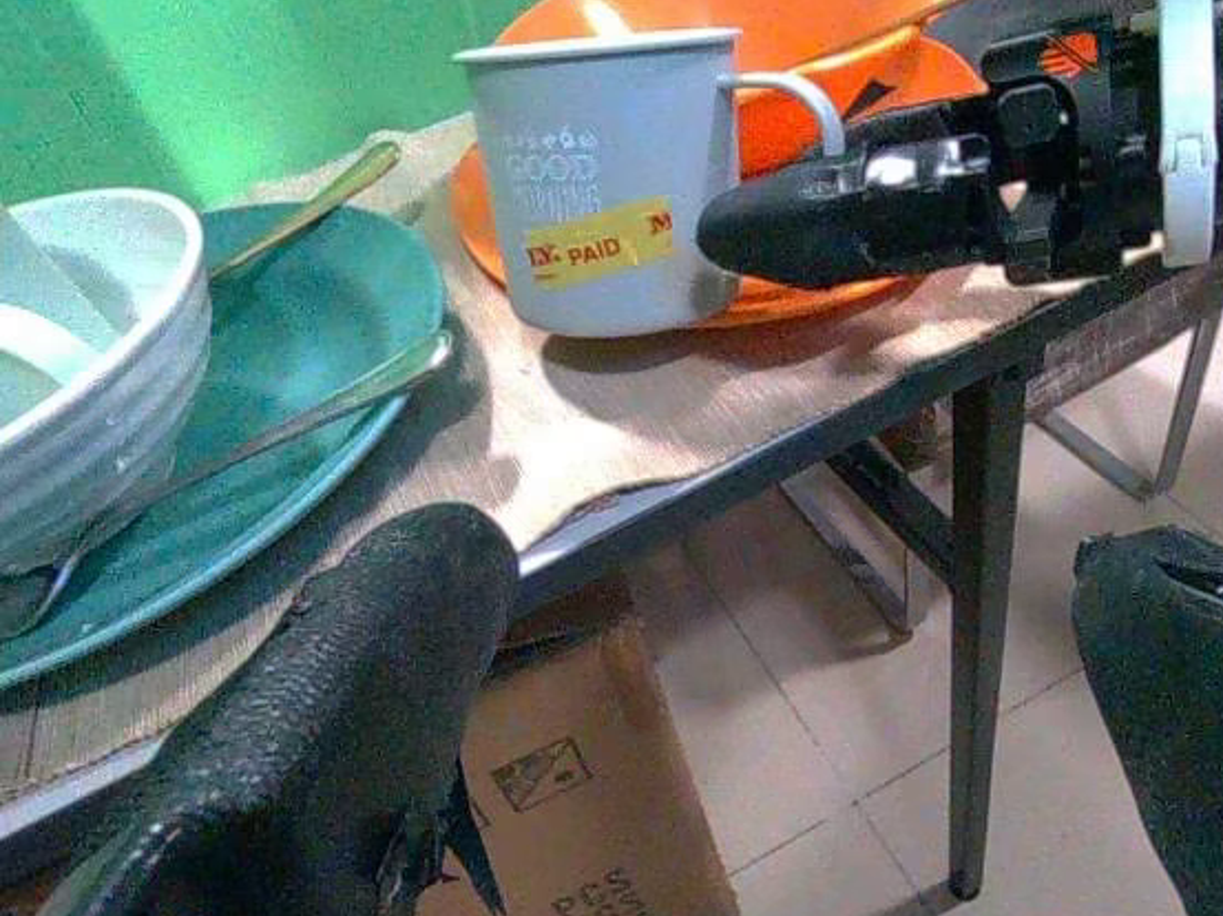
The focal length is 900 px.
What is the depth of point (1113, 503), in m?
0.983
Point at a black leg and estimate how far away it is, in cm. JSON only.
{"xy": [980, 620], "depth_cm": 51.0}
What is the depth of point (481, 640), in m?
0.093
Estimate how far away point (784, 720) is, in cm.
89.1
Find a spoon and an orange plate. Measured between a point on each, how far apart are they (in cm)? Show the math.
Spoon: pixel (381, 155), depth ~ 33.3 cm
Orange plate: pixel (932, 74), depth ~ 35.2 cm
Difference in the image plane ~ 21.3 cm
Depth difference = 35.2 - 33.3 = 1.9 cm
Straight-line distance = sqrt(difference in the image plane**2 + depth difference**2) = sqrt(21.3**2 + 1.9**2) = 21.4 cm
